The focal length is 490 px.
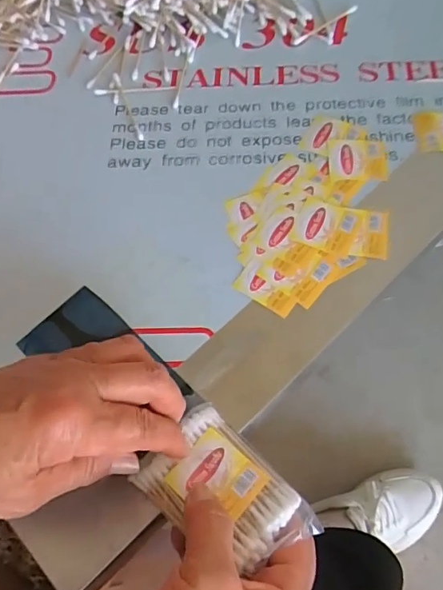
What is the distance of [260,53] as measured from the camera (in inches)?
17.19

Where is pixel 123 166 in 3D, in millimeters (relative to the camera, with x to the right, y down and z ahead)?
(-76, -100, 387)

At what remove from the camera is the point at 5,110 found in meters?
0.42

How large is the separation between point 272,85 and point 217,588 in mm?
371

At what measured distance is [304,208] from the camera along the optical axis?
35.5cm

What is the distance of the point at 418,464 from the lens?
70.3 centimetres

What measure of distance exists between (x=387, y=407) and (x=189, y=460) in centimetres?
54.0

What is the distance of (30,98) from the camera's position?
1.401 ft

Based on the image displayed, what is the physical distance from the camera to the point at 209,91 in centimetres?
41.6

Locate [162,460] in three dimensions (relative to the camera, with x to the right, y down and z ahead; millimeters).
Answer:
(-32, 91, 264)

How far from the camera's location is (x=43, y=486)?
0.695 ft

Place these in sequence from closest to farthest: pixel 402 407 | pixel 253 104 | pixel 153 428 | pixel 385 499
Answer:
pixel 153 428
pixel 253 104
pixel 385 499
pixel 402 407

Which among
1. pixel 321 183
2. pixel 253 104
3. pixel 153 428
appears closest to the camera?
pixel 153 428

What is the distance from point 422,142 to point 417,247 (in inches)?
3.86

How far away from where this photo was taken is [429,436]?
0.70 m

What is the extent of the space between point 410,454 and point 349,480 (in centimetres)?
9.8

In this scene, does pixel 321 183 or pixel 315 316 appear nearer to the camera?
pixel 315 316

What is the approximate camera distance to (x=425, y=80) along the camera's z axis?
0.41 meters

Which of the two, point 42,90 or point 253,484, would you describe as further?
point 42,90

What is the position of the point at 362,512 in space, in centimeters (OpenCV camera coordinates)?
(17.3, 26.7, 58.2)

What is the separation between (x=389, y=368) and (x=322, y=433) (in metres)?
0.14

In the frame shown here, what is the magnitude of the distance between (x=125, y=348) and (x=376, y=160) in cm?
24.5

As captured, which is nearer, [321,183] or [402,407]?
[321,183]
